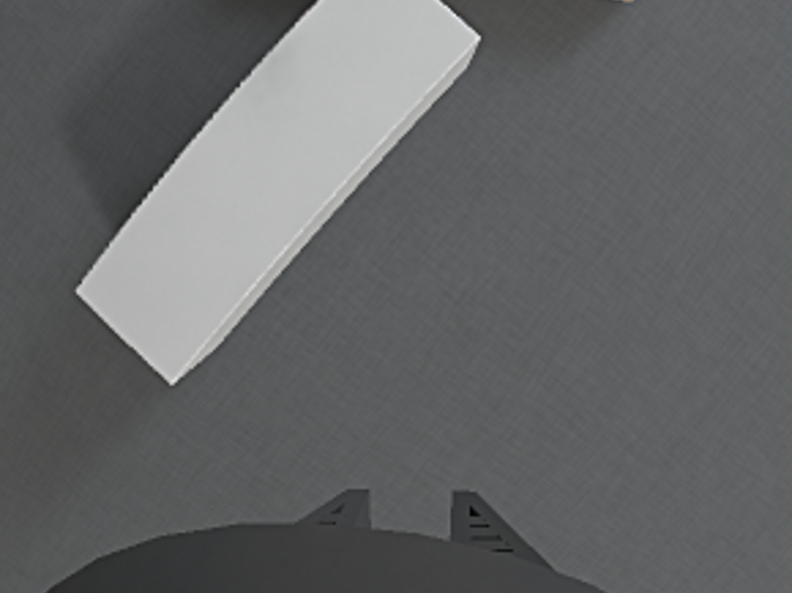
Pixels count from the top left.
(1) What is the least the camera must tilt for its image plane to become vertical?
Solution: ~81°
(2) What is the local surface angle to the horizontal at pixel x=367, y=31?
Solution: ~0°
